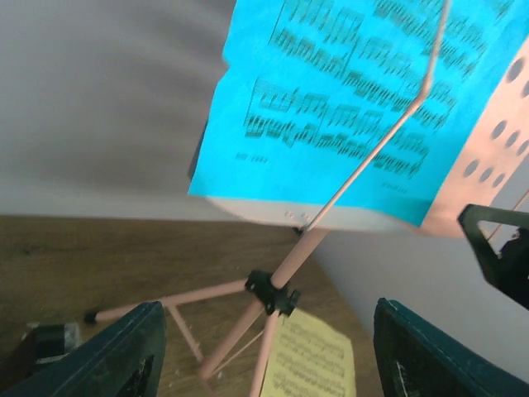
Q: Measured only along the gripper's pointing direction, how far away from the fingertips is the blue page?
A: 4.6 in.
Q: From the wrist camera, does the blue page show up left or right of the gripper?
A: Right.
